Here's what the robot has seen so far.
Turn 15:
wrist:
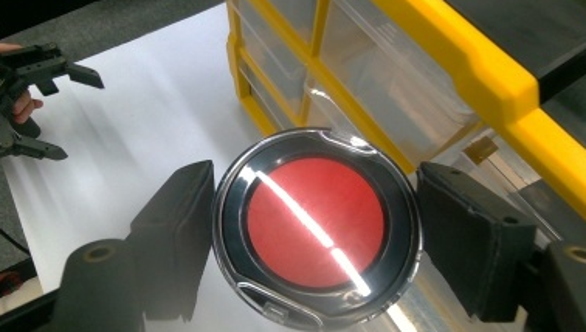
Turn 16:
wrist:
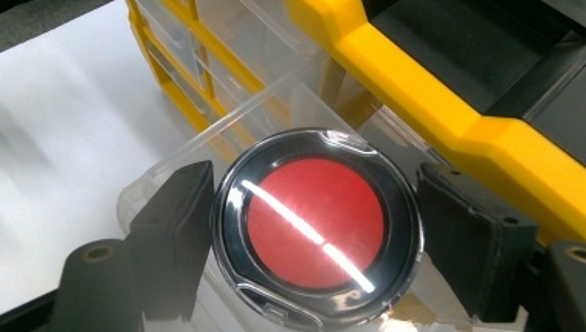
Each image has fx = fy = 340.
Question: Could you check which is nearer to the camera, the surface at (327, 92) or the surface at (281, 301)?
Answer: surface at (281, 301)

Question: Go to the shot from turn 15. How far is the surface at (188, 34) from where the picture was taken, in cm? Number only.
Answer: 53.5

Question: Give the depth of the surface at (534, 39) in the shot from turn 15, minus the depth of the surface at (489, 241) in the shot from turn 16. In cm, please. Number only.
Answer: 6.7

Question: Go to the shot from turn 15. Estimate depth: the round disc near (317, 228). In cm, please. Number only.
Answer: 8.5

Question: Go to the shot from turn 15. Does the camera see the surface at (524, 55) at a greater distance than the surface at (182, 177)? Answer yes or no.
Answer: Yes.

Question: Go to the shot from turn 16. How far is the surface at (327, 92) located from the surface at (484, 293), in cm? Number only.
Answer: 11.3

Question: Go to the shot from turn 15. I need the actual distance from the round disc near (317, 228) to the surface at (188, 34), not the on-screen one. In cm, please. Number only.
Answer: 53.4

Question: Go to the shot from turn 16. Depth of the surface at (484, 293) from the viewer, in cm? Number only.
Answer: 7.3

